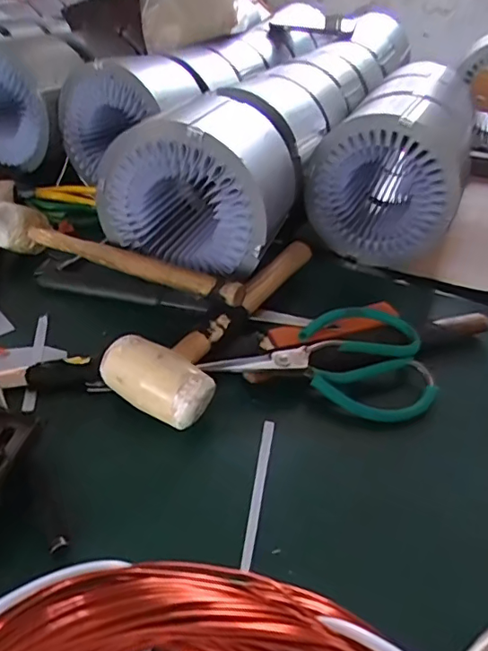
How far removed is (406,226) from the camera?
1.740 ft

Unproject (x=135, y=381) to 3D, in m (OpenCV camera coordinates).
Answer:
(-0.073, 0.038, 0.348)

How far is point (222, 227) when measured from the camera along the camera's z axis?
432 millimetres

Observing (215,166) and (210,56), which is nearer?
(215,166)

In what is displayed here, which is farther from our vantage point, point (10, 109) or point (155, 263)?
point (10, 109)

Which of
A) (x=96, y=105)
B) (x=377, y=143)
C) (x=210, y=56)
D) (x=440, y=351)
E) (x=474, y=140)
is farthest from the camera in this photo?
(x=474, y=140)

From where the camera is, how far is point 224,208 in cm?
42.4

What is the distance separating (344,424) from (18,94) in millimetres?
544

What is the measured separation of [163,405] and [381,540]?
18.6 cm

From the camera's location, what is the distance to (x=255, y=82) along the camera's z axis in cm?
63.5

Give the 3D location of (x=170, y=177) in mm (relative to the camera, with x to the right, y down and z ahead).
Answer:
(-59, -120, 421)

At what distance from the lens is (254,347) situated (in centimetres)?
41.7

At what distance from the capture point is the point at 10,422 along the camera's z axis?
0.32 metres

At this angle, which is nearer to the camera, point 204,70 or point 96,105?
point 96,105

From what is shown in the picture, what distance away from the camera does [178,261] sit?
466 mm

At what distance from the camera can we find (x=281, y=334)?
0.44m

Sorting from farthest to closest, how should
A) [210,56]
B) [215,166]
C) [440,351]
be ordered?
[210,56] > [440,351] > [215,166]

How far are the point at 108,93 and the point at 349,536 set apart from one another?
52.7 centimetres

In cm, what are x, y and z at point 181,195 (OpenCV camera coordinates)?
(-5.1, -10.7, 42.8)

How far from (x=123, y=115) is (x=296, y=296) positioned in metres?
0.29

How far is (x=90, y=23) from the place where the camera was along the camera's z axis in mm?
801

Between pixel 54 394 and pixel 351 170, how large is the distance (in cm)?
36.3

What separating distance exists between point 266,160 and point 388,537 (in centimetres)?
32.7
